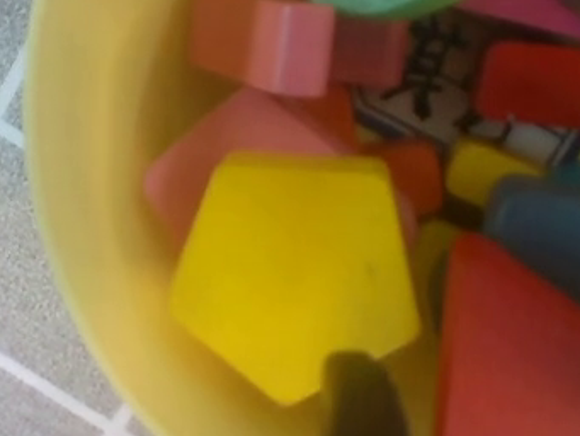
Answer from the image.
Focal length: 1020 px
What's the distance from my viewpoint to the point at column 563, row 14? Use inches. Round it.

The camera is 6 in from the point at column 563, row 14.

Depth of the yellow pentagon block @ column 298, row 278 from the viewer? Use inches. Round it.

The depth is 5 in.

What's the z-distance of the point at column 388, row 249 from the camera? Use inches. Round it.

Looks like 5 in.

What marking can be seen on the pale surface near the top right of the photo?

It has a dark character that looks like Chinese writing.

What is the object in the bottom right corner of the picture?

A red block

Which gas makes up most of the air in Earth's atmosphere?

Nitrogen

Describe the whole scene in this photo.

A yellow, round-sided container holds a jumble of colourful toy blocks, including a yellow pentagon and several red and pink pieces. A dark, blurry tip pokes in at the bottom edge, and a grey surface with pale lines is visible outside the container on the left.

